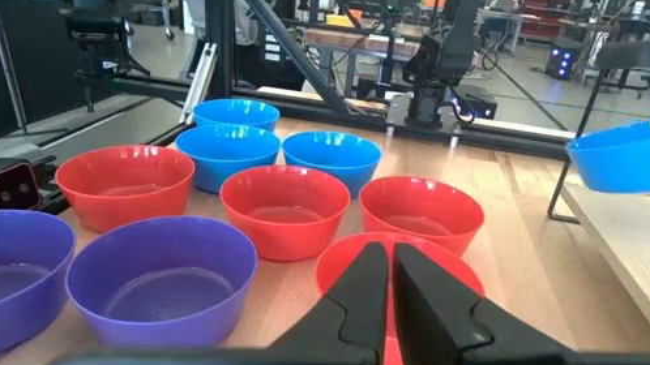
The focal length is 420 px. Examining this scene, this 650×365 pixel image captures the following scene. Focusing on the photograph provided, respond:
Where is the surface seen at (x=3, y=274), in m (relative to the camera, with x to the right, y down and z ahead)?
(-0.235, 0.068, 0.317)

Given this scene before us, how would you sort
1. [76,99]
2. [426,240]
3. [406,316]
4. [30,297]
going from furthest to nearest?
1. [76,99]
2. [426,240]
3. [30,297]
4. [406,316]

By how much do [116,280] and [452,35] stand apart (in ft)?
1.713

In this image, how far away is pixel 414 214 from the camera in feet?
1.409

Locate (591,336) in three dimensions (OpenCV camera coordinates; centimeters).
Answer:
(20.3, 11.7, 30.1)

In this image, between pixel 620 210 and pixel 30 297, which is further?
pixel 620 210

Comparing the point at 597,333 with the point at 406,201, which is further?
the point at 406,201

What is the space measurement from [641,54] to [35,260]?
52.6 cm

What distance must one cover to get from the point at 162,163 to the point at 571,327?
1.302 ft

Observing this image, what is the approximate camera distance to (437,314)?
0.067 meters

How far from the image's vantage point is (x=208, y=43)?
0.681 metres

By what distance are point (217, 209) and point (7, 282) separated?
6.92 inches

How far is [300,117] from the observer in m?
0.700

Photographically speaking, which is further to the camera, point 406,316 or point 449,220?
point 449,220

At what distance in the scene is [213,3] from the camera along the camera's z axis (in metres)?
0.670

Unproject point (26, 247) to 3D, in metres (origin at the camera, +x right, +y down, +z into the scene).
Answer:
(-0.219, 0.048, 0.320)

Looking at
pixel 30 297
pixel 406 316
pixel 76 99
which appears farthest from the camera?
pixel 76 99

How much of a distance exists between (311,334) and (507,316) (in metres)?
0.032

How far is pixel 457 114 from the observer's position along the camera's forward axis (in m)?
0.671

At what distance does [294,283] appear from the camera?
1.114ft

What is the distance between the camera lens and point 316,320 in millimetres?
65

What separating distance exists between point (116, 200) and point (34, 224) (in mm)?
57

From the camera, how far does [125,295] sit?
0.303 meters
